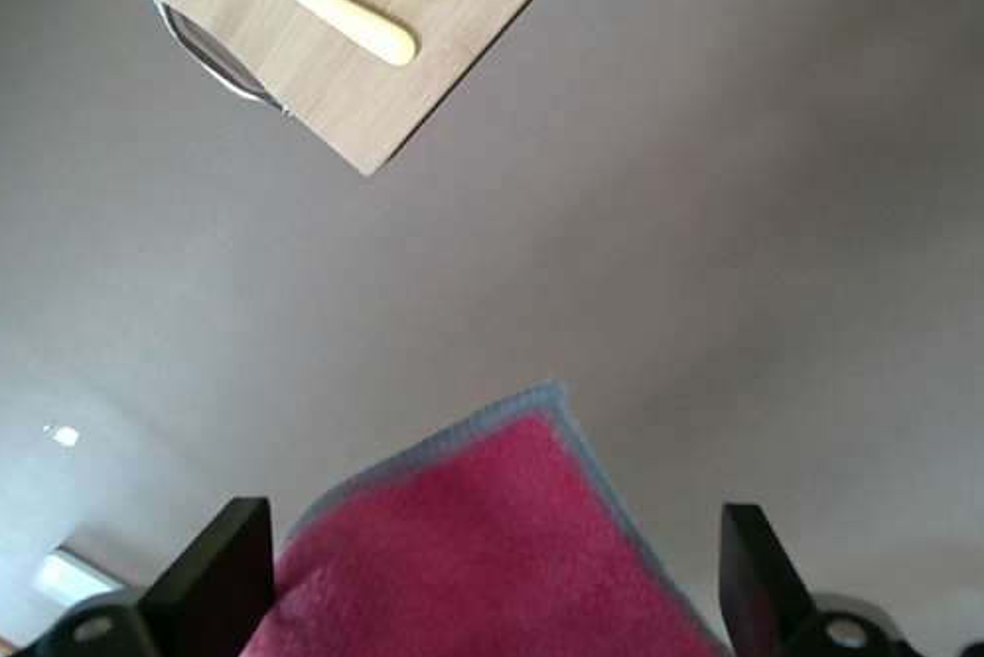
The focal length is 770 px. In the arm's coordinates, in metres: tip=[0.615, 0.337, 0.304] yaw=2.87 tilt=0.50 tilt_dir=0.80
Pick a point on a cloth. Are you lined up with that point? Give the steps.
Cloth: pixel (476, 573)
Where the gripper would land: (503, 517)
Offset right in the picture ≈ 0.001 m
Offset up in the picture ≈ 0.008 m, ignoring height (the point only appears below the landing spot because of the viewpoint)
Picture right, in the arm's axes = (cos(yaw), sin(yaw)) = (cos(2.87), sin(2.87)) = (-0.963, 0.268)
Picture up, in the arm's axes = (-sin(yaw), cos(yaw)) = (-0.268, -0.963)
Move = offset right × picture right + offset up × picture up = 0.001 × (-0.963, 0.268) + 0.008 × (-0.268, -0.963) = (-0.003, -0.007) m
Goal = tip + move = (0.615, 0.337) + (-0.003, -0.007) = (0.612, 0.330) m
Length of the move = √((-0.003)² + (-0.007)²) = 0.008 m
Lined up (within 0.02 m)? 0.008 < 0.02, so yes
